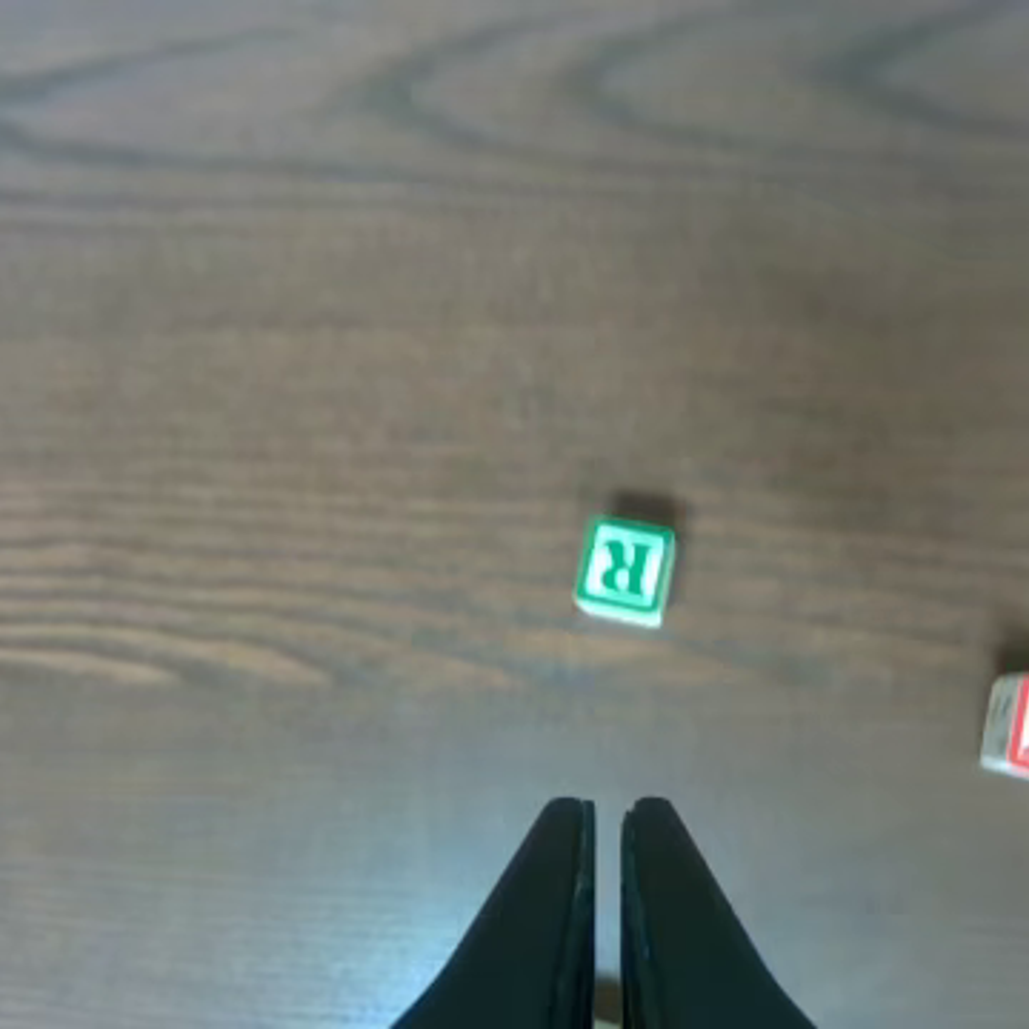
Edge to edge, the green block spans thirty-one millimetres.
The green block is at a depth of three hundred sixteen millimetres.
